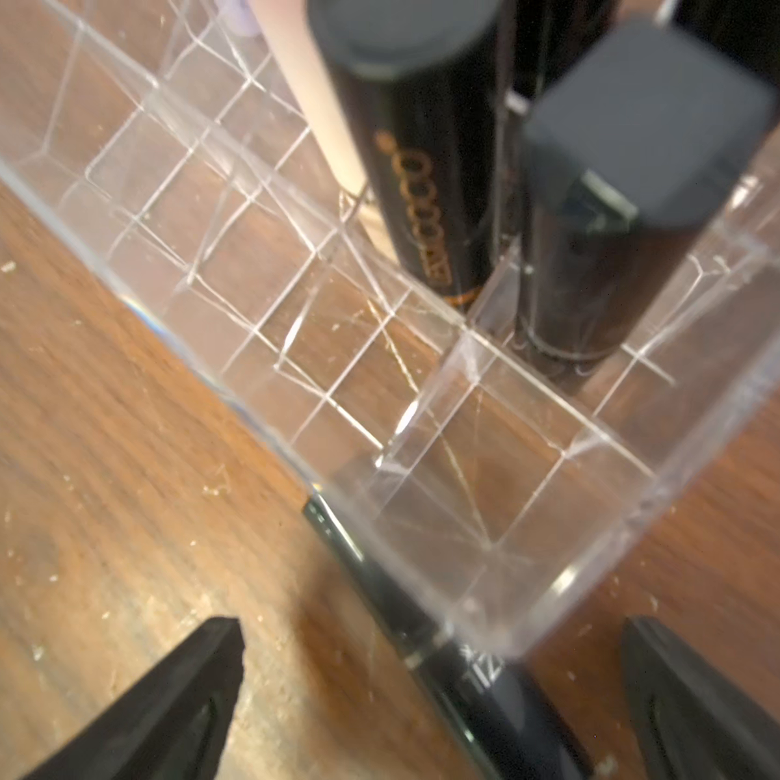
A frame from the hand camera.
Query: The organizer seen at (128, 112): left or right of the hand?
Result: left
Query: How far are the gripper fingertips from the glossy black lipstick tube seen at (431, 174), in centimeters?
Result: 8.6
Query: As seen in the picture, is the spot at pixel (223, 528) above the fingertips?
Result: yes
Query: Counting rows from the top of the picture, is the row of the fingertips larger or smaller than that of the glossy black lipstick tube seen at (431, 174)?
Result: larger
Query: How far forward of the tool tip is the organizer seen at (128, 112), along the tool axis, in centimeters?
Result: 12.4
